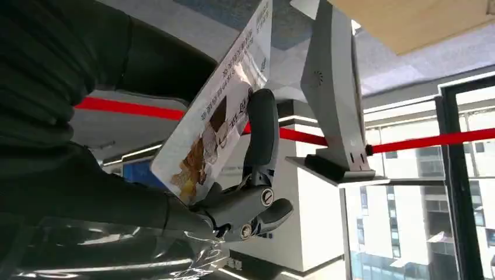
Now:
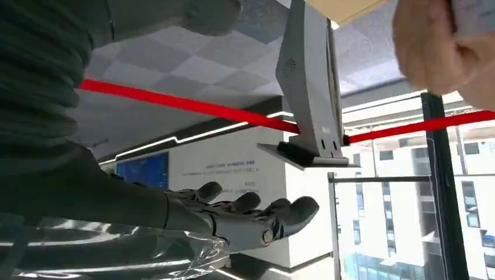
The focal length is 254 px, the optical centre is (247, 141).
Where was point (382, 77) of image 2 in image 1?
[397, 81]
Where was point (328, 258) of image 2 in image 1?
[340, 261]
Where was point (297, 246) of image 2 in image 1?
[310, 250]
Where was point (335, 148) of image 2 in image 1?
[363, 161]
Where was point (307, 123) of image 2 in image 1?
[336, 137]
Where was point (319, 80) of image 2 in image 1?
[346, 92]
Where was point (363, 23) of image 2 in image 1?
hidden
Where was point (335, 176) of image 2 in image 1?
hidden
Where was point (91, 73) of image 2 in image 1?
hidden
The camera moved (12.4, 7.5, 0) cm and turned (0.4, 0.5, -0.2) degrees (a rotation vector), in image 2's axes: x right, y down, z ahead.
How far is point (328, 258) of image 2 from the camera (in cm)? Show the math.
In image 1: (340, 261)
Lens distortion: small
With the camera's turn undone = (340, 261) rotated by (-0.4, -0.5, 0.2) degrees = (337, 263)
Shift in x = 337 - 328 = 9 px, too small to triangulate
Estimated depth ~ 359.1 cm
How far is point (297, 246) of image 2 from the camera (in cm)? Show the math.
In image 1: (310, 250)
Lens distortion: small
With the camera's turn undone = (310, 250) rotated by (-0.4, -0.5, 0.2) degrees = (307, 252)
Shift in x = 307 - 297 = 10 px
Pixels from centre = 307 - 247 = 60 px
Depth = (focal length * move right - pixels from centre * move ahead) / shift = (254 * 12.4 - 60 * 0) / 10 = (3149.6 - 0) / 10 = 3149.6 / 10 = 315.0 cm
